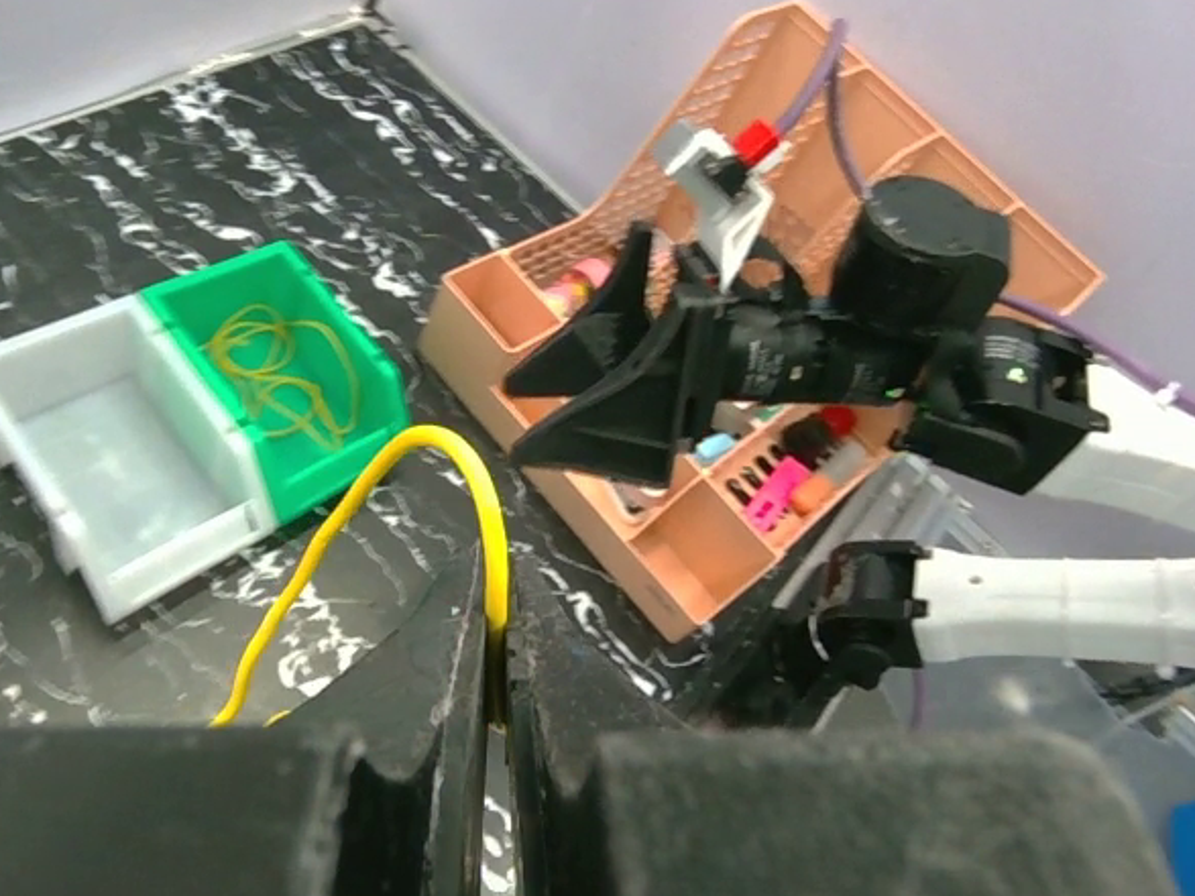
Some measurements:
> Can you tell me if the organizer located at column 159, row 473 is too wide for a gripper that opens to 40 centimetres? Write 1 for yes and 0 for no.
0
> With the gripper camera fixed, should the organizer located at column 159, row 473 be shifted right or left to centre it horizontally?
right
